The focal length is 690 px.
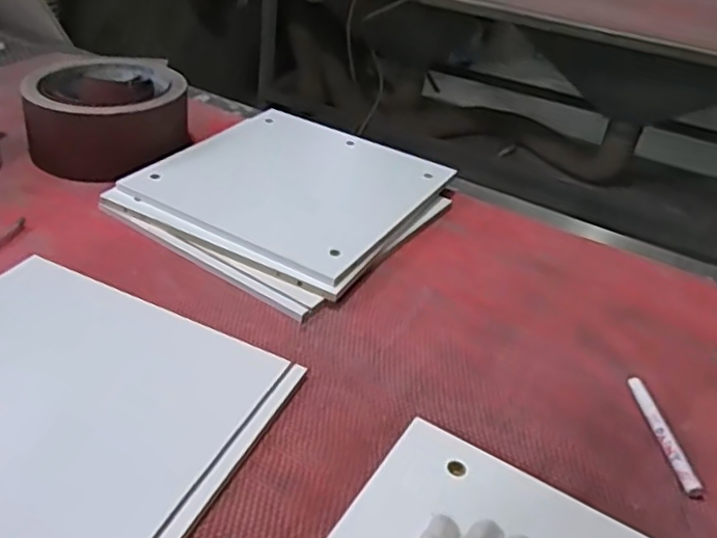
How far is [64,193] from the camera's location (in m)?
0.990

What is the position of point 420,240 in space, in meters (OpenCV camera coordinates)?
(0.087, -0.043, 0.997)

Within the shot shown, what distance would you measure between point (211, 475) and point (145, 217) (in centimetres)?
47.6

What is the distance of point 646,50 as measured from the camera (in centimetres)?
250.2

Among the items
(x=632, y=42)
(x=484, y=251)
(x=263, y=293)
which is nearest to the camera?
(x=263, y=293)

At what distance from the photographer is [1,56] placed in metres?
1.667

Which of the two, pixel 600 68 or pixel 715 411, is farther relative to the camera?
pixel 600 68

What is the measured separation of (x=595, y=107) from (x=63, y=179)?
2181mm

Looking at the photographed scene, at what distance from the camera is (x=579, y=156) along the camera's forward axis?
8.862 feet

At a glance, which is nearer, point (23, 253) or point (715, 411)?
point (715, 411)

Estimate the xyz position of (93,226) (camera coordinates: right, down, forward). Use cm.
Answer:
(-37.2, -6.0, 93.7)

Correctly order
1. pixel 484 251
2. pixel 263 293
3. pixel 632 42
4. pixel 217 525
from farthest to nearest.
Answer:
pixel 632 42, pixel 484 251, pixel 263 293, pixel 217 525

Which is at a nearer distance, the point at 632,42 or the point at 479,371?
the point at 479,371

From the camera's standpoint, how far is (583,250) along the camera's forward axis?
3.401 feet

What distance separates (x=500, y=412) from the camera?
29.06 inches

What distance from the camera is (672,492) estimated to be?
678 mm

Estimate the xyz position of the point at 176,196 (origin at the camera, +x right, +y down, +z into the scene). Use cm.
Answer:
(-28.0, -11.2, 103.2)

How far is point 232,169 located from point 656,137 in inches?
79.97

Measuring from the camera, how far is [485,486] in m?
0.559

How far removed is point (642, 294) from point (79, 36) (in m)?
2.323

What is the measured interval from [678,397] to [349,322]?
0.369 meters

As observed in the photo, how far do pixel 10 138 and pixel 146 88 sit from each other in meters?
0.302

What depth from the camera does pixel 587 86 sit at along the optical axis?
8.652 ft
